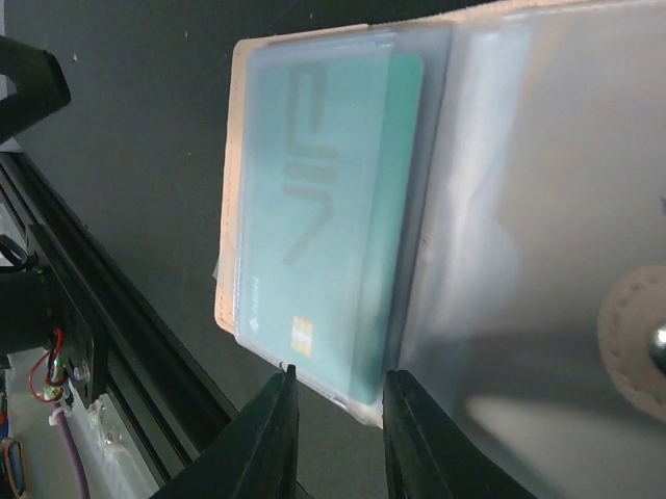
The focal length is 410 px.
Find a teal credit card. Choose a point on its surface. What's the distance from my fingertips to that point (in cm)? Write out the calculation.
Where the fingertips would meet: at (340, 392), depth ≈ 9.6 cm
Teal credit card: at (331, 124), depth ≈ 10.7 cm
Ahead = object depth - fingertip depth = 10.7 - 9.6 = 1.1 cm
Right of the fingertips ≈ -0.2 cm
Down from the fingertips ≈ -6.7 cm
Straight-line distance = √(ahead² + right² + down²) = √(1.1² + (-0.2)² + (-6.7)²) = 6.8 cm
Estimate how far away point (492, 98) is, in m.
0.081
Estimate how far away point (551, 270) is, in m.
0.077
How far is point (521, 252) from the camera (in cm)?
8.0
